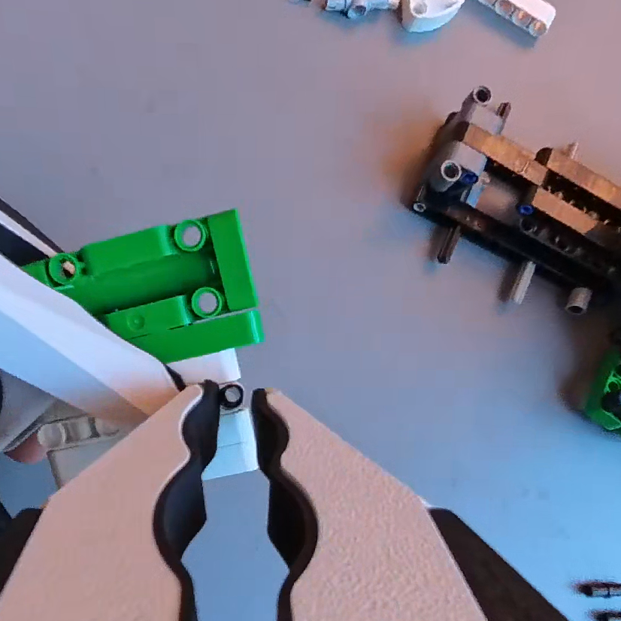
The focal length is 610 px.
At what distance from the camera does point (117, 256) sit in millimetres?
150

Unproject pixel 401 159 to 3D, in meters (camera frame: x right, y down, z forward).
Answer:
(0.033, -0.053, 0.259)

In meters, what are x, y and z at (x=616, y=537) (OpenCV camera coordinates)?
(0.119, 0.091, 0.237)

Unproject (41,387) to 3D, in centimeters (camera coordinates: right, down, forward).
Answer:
(-6.0, 1.8, 12.9)

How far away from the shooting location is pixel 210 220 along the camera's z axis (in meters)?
0.151

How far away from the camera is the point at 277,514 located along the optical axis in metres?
0.102

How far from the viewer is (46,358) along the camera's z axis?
128 mm

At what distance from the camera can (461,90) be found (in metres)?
0.274

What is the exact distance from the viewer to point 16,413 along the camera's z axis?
0.451ft

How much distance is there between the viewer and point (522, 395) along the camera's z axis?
24.4 centimetres

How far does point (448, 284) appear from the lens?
250mm

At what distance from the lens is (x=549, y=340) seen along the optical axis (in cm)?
25.4
